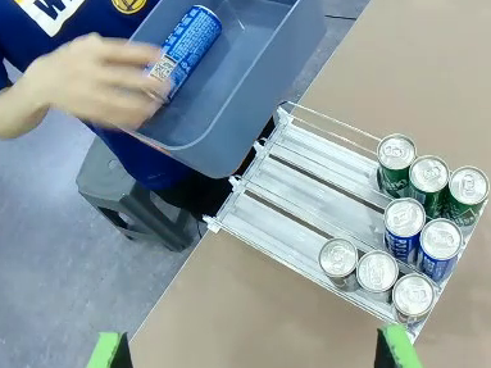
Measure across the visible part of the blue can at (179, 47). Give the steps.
Physical size ~ 5.3 cm
Edge pixels: (166, 38), (198, 62)
Size in the image = sqrt((198 - 166)**2 + (62 - 38)**2) = 40 px
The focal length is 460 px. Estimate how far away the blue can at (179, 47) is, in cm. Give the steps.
Depth = focal length * physical size / size in the image = 460 * 5.3 / 40 = 61.0 cm
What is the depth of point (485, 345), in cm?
57.7
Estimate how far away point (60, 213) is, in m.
2.04
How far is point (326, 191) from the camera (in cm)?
73.6
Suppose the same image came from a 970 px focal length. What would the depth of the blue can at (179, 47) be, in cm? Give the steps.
Depth = focal length * physical size / size in the image = 970 * 5.3 / 40 = 128.5 cm
